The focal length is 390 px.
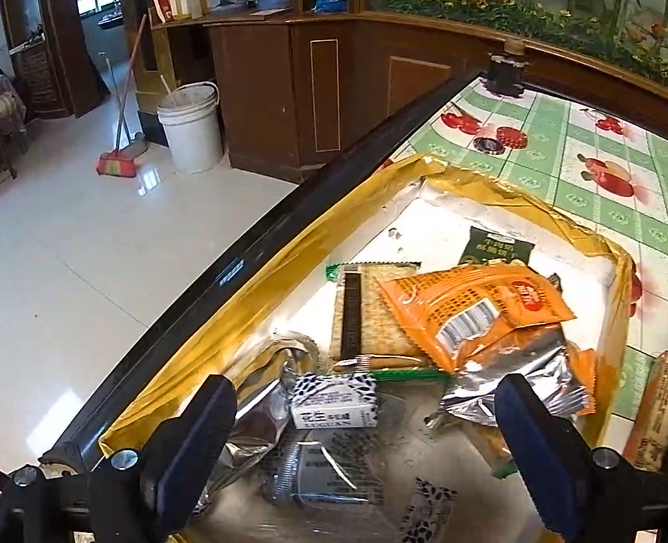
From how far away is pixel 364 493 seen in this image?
12.7 centimetres

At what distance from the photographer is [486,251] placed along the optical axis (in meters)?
0.25

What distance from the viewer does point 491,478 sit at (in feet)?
0.52

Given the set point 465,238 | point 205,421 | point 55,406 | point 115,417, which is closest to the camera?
point 205,421

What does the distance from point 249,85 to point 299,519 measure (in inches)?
61.73

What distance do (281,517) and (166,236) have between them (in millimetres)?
1511

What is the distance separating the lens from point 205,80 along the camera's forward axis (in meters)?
1.77

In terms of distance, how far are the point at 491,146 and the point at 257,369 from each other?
13.82 inches

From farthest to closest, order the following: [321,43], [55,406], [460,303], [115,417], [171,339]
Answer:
1. [321,43]
2. [55,406]
3. [171,339]
4. [115,417]
5. [460,303]

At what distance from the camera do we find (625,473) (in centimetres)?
5.6

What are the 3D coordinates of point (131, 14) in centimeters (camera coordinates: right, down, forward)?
(-110.7, -135.5, 152.5)

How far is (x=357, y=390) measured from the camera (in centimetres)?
14.3

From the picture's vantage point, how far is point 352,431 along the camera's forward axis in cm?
14.3

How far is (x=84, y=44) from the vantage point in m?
2.46

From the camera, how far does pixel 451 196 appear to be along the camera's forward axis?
0.29 m

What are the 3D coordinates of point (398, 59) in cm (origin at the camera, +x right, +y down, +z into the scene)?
(21.4, -74.8, 121.4)

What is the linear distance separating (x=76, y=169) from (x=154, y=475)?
102.22 inches

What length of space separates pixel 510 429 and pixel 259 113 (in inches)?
63.27

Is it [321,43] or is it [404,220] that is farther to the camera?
[321,43]

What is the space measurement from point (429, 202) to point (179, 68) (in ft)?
6.19

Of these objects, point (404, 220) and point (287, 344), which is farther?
point (404, 220)

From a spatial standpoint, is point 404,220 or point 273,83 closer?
point 404,220

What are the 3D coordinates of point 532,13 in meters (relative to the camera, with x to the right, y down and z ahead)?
(0.621, -0.841, 0.930)
